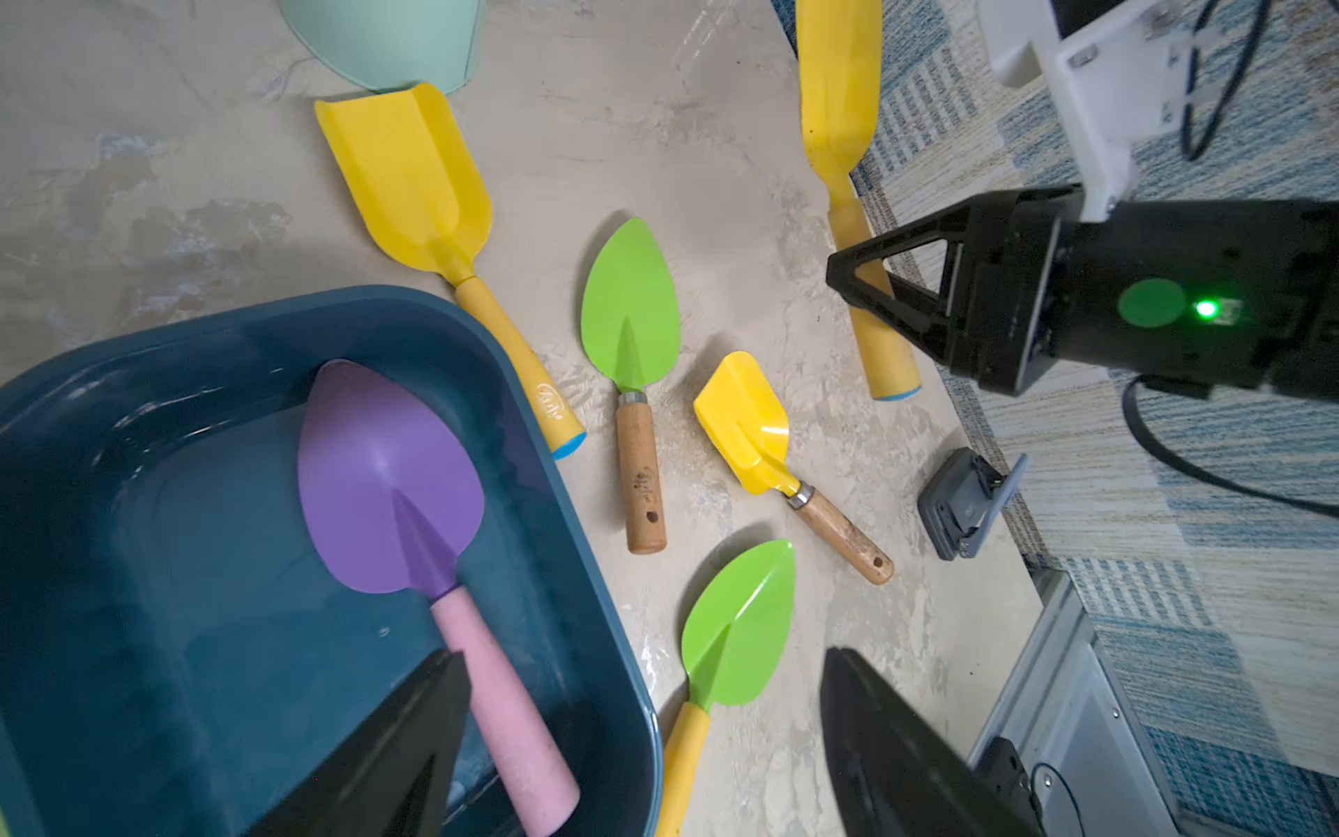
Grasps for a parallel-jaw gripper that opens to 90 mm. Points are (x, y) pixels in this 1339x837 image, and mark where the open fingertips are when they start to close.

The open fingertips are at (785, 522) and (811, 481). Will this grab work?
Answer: Yes

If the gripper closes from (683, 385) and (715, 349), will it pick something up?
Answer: No

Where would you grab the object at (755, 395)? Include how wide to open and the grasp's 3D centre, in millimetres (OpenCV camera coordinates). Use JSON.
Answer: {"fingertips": [[776, 511], [802, 470]], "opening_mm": 40, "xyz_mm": [103, 57, 338]}

